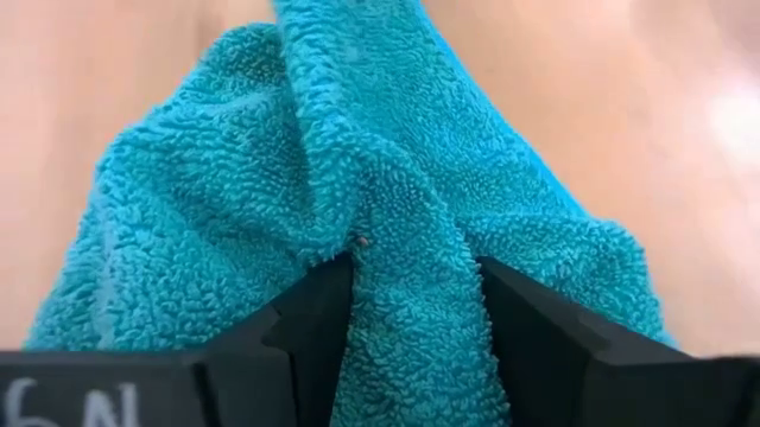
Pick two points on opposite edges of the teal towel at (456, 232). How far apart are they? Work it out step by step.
Actual size ≈ 14.1 cm
Edges: (110, 146), (648, 280)
Size in the image = √((648 − 110)² + (280 − 146)²) = 554 px
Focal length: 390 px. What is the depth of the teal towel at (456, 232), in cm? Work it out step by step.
Distance from the camera = focal length × actual size / size in the image = 390 × 14.1 / 554 = 9.9 cm
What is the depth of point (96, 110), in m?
0.126
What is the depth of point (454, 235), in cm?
9.8
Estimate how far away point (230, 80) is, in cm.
10.9
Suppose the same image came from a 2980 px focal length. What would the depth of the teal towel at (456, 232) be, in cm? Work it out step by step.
Distance from the camera = focal length × actual size / size in the image = 2980 × 14.1 / 554 = 75.8 cm
